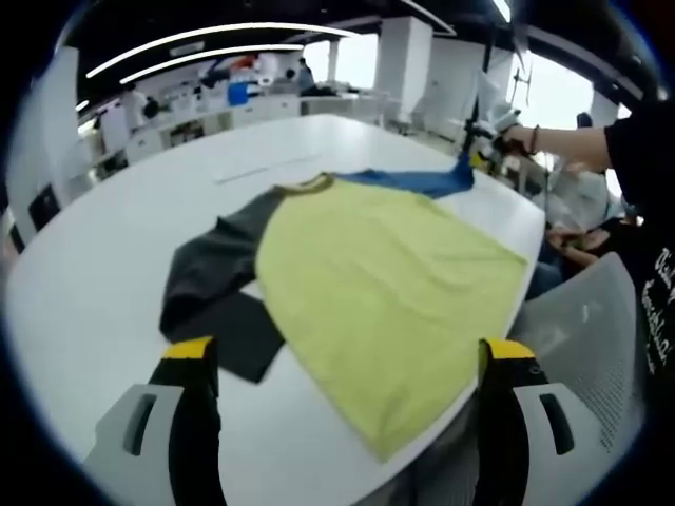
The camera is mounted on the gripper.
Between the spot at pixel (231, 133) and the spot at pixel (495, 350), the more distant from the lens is the spot at pixel (231, 133).
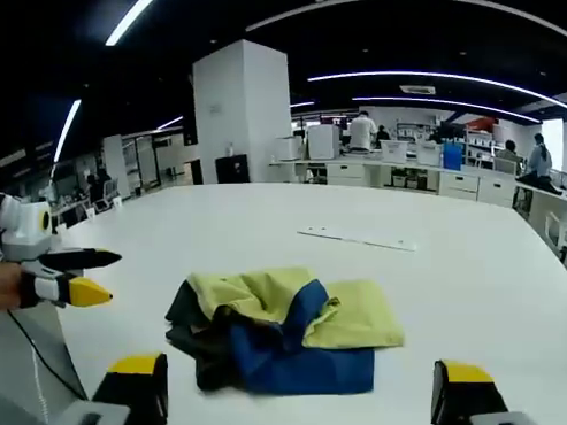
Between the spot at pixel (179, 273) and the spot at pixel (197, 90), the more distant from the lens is the spot at pixel (197, 90).
